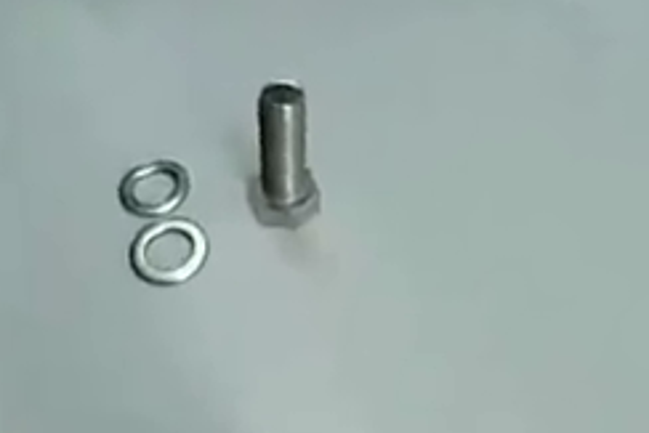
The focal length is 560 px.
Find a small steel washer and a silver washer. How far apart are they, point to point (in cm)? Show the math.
Small steel washer: pixel (171, 171), depth ≈ 27.9 cm
Silver washer: pixel (160, 229), depth ≈ 25.8 cm
Gap in the image plane ≈ 3.1 cm
Depth gap = 27.9 - 25.8 = 2.1 cm
Straight-line distance = √(gap in the image plane² + depth gap²) = √(3.1² + 2.1²) = 3.7 cm
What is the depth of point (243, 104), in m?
0.31
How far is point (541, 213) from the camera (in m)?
0.26
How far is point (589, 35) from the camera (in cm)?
35.4
